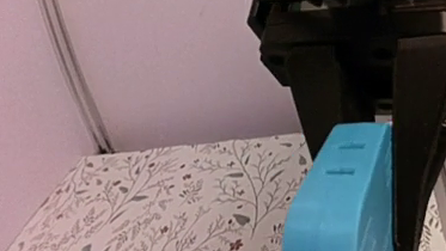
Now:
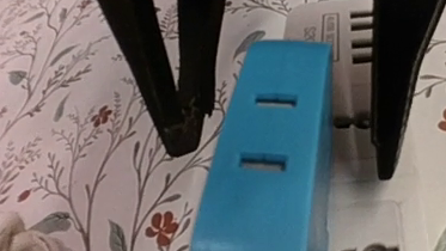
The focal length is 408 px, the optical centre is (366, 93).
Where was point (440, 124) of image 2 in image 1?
out of view
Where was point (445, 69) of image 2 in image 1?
out of view
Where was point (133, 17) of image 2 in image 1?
moved
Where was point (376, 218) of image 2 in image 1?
out of view
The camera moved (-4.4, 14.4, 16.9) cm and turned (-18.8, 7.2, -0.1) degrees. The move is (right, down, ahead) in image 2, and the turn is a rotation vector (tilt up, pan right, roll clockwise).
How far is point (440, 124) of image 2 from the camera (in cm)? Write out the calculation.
Same point in image 1: out of view, so can't triangulate
Depth ≈ 17.3 cm
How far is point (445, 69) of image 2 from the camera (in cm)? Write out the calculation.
Same point in image 1: out of view, so can't triangulate
Depth ≈ 19.7 cm
